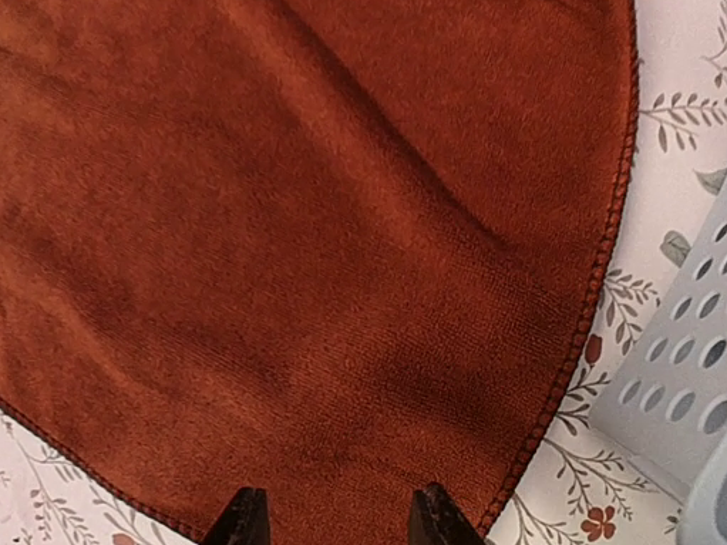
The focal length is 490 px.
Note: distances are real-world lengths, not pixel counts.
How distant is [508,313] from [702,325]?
61 mm

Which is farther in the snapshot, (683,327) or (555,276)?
(555,276)

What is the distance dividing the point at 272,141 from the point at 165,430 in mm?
109

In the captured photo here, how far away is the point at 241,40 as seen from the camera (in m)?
0.167

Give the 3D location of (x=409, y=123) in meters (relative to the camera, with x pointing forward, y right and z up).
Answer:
(0.158, 0.016, 0.050)

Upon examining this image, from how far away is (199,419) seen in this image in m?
0.154

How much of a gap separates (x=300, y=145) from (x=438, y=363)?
0.085m

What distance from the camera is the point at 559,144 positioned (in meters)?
0.154

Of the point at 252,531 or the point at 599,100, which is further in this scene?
the point at 599,100

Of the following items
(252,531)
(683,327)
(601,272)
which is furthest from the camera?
(601,272)

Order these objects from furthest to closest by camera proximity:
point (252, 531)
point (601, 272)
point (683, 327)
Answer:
1. point (601, 272)
2. point (683, 327)
3. point (252, 531)

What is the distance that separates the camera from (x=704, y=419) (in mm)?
81

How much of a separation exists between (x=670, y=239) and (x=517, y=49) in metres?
0.088

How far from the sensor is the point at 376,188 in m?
0.156

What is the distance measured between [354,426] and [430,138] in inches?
3.83

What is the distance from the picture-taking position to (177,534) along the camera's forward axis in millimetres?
155

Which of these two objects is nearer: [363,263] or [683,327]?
[683,327]

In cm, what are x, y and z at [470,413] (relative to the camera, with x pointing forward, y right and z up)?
(14.8, 3.4, -4.5)

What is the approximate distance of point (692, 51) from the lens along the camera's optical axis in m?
0.153

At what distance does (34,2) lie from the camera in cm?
18.2

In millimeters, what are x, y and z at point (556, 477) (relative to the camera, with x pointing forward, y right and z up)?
(146, 66, -69)

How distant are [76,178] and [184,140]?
0.051 meters

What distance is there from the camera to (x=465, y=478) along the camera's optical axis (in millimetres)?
146
